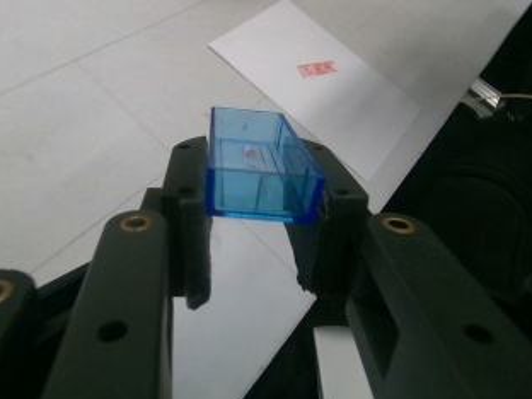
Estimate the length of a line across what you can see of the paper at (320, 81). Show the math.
Real size ≈ 14.6 cm
Edges: (249, 20), (394, 145)
Size in the image = √((394 − 249)² + (145 − 20)²) = 191 px
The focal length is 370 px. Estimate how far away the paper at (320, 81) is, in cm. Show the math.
Distance from the camera = focal length × real size / size in the image = 370 × 14.6 / 191 = 28.3 cm
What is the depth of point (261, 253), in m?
0.20
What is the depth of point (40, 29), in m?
0.23
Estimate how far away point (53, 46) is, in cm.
22.4
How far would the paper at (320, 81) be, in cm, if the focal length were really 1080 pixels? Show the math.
Distance from the camera = focal length × real size / size in the image = 1080 × 14.6 / 191 = 82.6 cm
